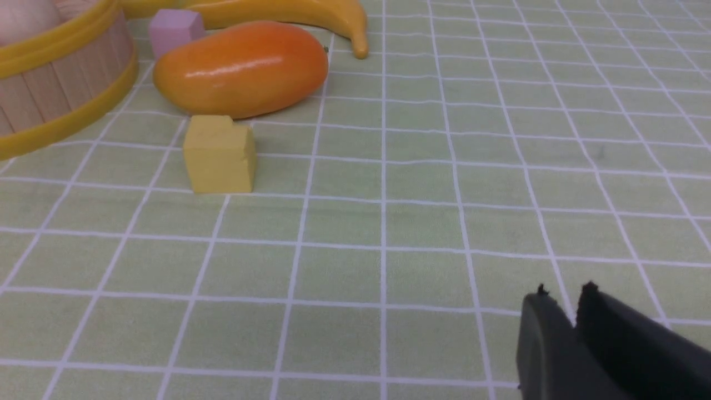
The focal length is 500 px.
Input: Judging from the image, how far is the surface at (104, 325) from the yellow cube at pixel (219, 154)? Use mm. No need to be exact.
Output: around 110 millimeters
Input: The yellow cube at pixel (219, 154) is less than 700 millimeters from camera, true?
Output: yes
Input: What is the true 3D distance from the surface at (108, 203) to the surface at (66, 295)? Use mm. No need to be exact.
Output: around 69 millimeters
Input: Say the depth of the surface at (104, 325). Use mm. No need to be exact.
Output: around 247 millimeters
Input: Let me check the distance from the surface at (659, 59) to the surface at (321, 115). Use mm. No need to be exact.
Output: around 327 millimeters
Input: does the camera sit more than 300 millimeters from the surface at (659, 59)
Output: yes
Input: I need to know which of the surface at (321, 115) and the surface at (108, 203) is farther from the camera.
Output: the surface at (321, 115)
